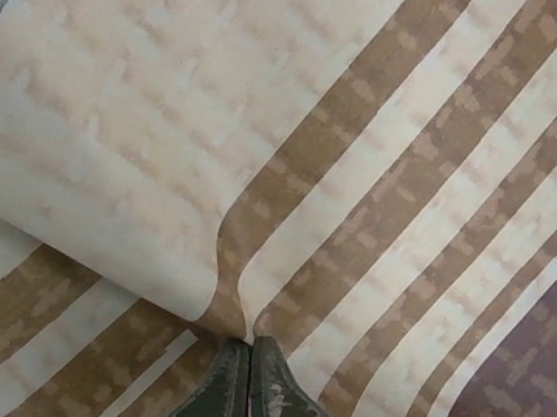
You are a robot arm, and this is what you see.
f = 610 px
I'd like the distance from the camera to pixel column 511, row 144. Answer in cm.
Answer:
That's 15.2 centimetres.
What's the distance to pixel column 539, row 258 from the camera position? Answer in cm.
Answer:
Depth: 15.9 centimetres.
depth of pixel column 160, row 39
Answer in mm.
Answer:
Looks like 128 millimetres.
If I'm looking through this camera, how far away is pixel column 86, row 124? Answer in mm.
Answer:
Somewhere near 124 millimetres.
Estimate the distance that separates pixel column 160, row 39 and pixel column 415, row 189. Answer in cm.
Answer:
My estimate is 6.8 centimetres.
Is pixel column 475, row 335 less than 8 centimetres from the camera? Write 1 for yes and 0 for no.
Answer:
0
